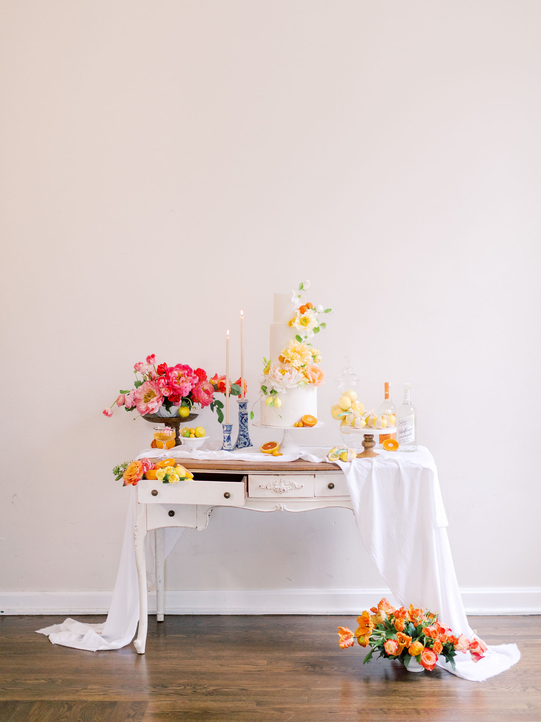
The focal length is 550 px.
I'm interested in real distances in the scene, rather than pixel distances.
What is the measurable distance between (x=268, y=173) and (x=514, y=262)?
1218 mm

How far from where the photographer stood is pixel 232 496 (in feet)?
6.84

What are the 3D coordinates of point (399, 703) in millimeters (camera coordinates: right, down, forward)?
(438, 1161, 1865)

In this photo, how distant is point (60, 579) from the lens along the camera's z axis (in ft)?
8.56

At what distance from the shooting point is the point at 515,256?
255 cm

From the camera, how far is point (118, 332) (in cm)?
260

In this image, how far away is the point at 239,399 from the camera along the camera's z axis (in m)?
2.32

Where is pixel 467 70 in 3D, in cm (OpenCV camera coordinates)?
(91, -134, 253)

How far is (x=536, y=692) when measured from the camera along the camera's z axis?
1918 millimetres

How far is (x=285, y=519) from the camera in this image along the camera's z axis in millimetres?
2584

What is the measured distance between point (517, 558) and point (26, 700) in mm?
2120

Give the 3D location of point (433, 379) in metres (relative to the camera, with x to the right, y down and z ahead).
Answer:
(0.76, 0.09, 2.56)

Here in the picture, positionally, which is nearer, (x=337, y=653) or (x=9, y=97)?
(x=337, y=653)

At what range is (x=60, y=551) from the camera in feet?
8.57

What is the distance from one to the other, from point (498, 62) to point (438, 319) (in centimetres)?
121

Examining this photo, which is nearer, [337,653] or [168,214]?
[337,653]

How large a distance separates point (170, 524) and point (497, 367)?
162cm

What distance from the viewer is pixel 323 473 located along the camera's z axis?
2.13 meters

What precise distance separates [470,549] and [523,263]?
4.43 feet

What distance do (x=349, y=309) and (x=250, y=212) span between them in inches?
25.5

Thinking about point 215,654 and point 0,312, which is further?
point 0,312
